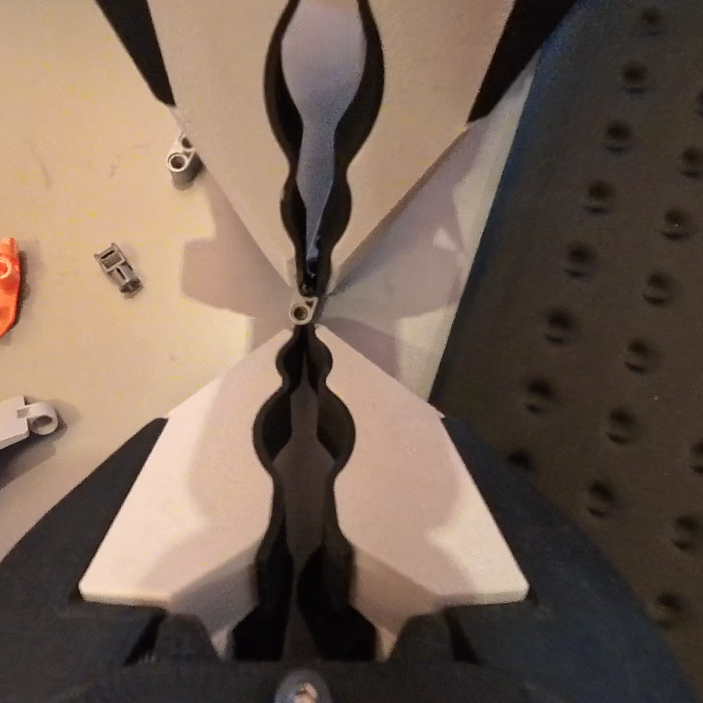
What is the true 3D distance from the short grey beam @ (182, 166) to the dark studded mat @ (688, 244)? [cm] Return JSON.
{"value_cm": 16.2}
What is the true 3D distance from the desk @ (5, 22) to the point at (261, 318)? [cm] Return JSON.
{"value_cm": 14.5}
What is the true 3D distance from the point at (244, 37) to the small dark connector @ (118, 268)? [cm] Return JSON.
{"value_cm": 9.0}
